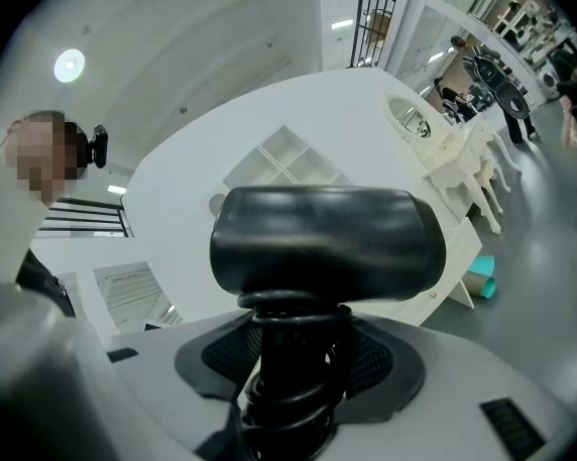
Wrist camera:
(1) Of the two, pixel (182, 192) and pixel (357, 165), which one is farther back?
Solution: Pixel (182, 192)
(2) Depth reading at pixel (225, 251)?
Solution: 0.08 metres
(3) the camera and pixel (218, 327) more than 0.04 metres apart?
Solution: Yes
